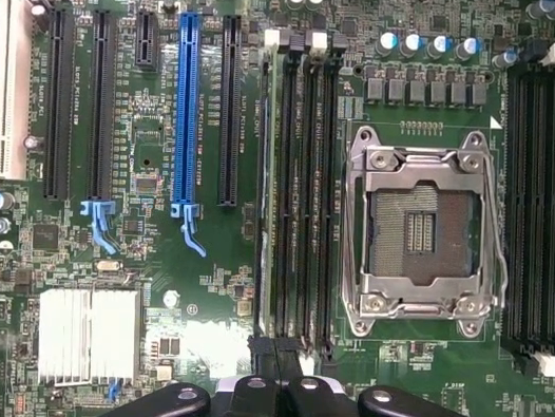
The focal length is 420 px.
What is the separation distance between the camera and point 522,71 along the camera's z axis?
206mm

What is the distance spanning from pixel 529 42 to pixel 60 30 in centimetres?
22.9

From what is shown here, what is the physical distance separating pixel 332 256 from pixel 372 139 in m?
0.061

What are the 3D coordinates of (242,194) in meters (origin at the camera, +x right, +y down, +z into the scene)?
(-0.017, -0.007, 0.203)

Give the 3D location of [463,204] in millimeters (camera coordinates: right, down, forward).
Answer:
(92, -2, 211)

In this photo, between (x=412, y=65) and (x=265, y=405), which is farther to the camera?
(x=412, y=65)

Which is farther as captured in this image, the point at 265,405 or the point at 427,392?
the point at 427,392

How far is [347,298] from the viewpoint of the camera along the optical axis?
8.16 inches

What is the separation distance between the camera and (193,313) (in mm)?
202

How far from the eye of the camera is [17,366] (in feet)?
0.637

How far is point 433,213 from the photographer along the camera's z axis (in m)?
0.209

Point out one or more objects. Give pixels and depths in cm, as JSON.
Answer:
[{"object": "CPU socket", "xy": [423, 224], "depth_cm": 20.9}]

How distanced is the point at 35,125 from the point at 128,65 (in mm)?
53

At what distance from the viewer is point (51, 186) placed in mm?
187

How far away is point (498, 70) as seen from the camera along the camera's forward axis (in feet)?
0.703

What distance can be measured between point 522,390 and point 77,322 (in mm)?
222

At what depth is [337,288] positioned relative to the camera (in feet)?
0.680
